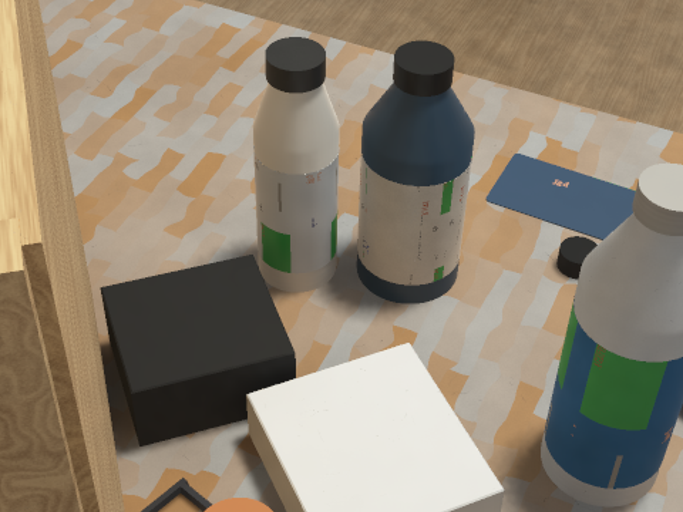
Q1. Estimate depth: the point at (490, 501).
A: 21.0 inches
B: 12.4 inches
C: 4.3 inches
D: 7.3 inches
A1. A

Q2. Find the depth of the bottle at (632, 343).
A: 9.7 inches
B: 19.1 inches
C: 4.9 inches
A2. B

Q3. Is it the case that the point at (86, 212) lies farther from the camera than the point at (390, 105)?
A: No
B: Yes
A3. B

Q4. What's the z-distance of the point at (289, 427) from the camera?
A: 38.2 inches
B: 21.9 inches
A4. B

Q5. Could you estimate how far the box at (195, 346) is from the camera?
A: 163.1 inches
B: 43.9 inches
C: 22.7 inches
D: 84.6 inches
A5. C

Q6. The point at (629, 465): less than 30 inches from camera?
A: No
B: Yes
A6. B

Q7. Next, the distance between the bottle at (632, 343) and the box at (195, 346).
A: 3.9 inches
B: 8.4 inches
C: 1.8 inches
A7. B

